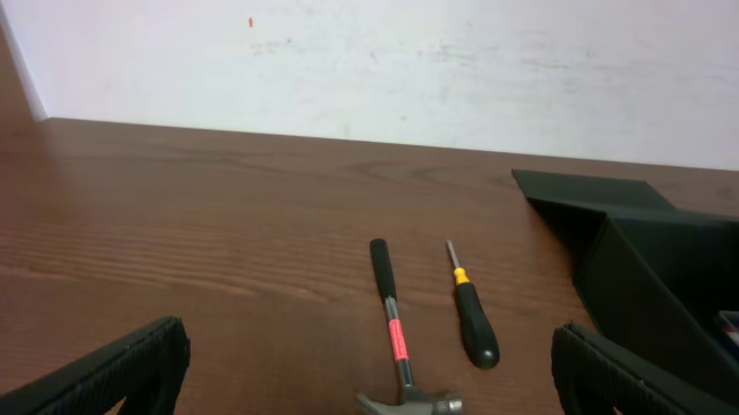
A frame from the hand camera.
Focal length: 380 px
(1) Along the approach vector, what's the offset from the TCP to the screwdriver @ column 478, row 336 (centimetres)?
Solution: 13.8 centimetres
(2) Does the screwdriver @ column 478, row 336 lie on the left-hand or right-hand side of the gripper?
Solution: right
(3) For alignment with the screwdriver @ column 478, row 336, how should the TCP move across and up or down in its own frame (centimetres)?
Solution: right by 8.0 centimetres; down by 13.7 centimetres
